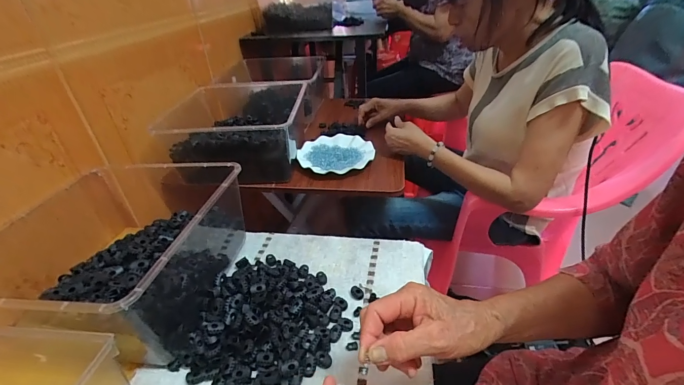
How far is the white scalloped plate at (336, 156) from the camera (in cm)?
79.4
